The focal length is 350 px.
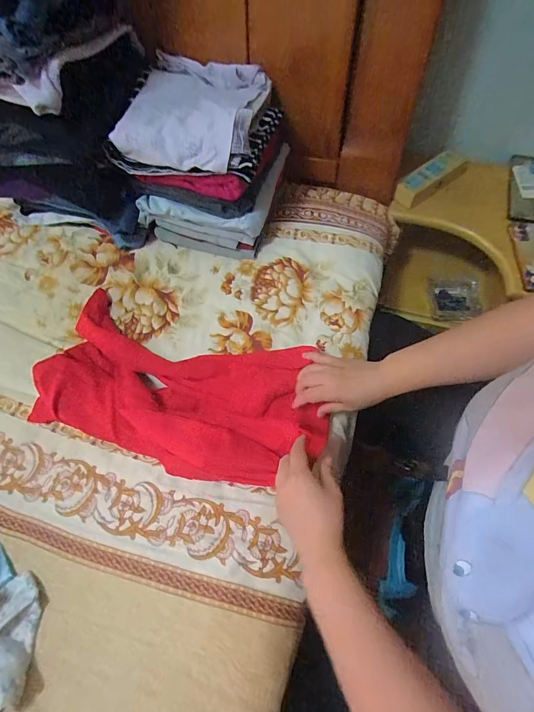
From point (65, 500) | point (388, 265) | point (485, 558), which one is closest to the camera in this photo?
point (485, 558)

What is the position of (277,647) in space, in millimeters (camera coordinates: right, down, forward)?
(12, 357, 426)

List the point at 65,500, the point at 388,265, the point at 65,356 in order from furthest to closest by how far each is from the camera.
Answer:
1. the point at 388,265
2. the point at 65,356
3. the point at 65,500

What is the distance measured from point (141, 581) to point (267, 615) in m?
0.165

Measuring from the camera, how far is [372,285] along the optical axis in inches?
25.21

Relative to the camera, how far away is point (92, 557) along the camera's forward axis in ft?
1.522

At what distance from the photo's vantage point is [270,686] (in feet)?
1.350

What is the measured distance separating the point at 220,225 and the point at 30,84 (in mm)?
319

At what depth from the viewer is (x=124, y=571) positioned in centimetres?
45.3

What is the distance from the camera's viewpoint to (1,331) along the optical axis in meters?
0.647

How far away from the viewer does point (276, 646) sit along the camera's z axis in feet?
1.398

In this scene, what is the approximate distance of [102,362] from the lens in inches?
22.84

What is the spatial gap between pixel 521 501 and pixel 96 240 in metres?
0.797

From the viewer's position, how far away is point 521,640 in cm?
19.5

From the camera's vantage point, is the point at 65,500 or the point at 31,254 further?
the point at 31,254

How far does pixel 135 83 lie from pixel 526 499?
0.779 metres

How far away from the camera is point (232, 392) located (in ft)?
1.801

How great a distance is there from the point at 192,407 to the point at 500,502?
0.399m

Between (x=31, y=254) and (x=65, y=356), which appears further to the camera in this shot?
(x=31, y=254)

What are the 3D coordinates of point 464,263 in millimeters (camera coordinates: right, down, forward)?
(478, -224, 850)

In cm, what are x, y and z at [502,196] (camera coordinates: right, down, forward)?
(50.7, -34.5, 75.9)

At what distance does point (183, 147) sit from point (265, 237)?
0.713ft

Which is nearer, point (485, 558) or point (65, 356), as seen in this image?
point (485, 558)
